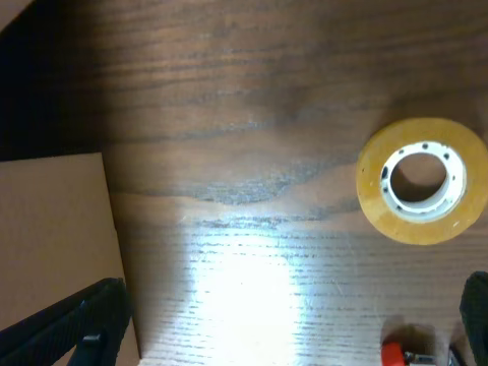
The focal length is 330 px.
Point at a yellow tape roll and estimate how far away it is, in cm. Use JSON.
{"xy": [423, 223], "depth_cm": 14.3}
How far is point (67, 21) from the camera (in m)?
0.174
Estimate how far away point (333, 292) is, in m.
0.176
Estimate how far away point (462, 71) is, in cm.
14.6
